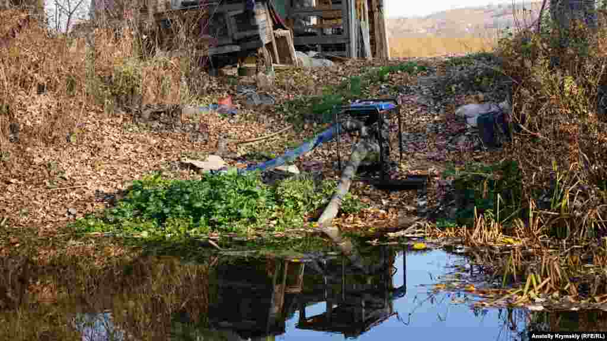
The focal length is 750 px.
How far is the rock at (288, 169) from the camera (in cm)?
1093.8
